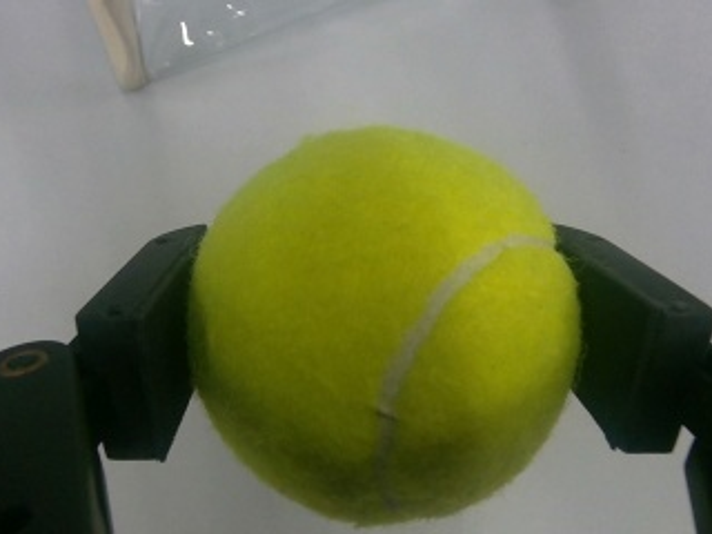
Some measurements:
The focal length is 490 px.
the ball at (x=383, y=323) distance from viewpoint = 6 centimetres.
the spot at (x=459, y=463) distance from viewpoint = 7 centimetres.
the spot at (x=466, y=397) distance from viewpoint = 7 centimetres.
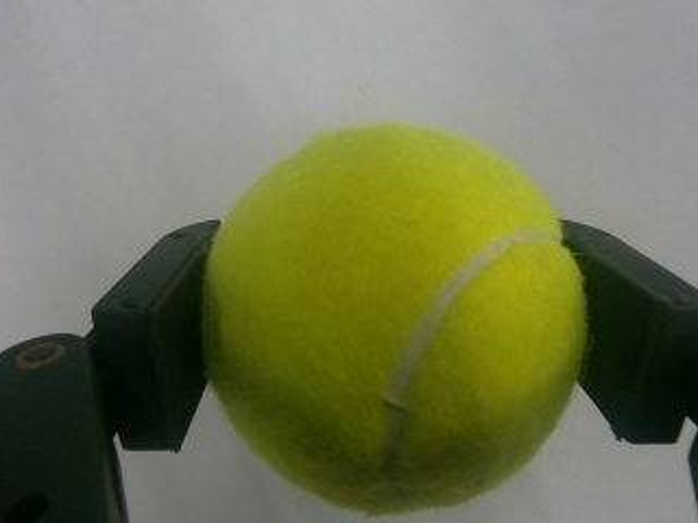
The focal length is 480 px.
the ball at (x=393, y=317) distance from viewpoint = 6 centimetres.
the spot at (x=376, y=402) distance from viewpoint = 6 centimetres.
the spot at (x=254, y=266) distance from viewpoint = 7 centimetres.
